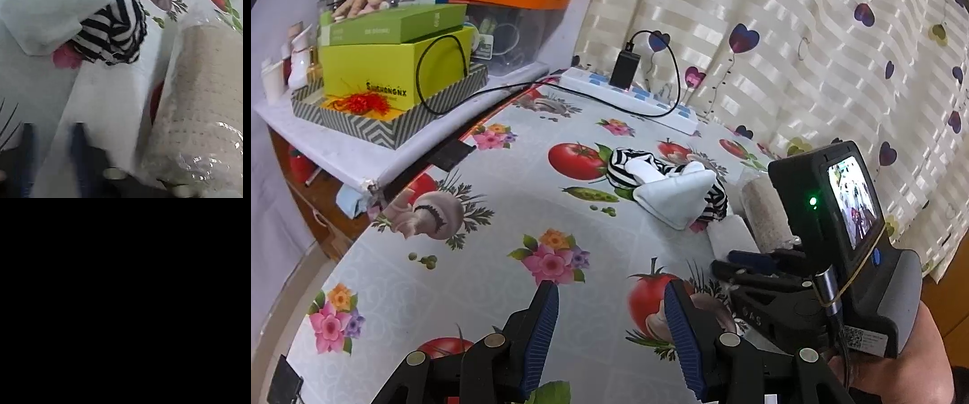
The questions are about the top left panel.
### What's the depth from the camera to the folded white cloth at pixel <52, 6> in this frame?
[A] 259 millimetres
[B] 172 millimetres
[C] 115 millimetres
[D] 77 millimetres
C

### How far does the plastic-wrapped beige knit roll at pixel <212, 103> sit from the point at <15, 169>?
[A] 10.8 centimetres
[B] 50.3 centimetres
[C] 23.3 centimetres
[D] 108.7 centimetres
A

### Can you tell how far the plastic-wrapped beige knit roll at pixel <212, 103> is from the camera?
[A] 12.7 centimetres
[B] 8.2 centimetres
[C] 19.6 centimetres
A

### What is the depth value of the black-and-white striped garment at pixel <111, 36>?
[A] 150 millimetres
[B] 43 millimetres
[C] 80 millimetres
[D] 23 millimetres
A

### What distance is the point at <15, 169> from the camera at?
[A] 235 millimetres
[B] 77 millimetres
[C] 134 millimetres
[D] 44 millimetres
B

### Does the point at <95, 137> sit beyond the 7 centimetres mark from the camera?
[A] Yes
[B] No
A

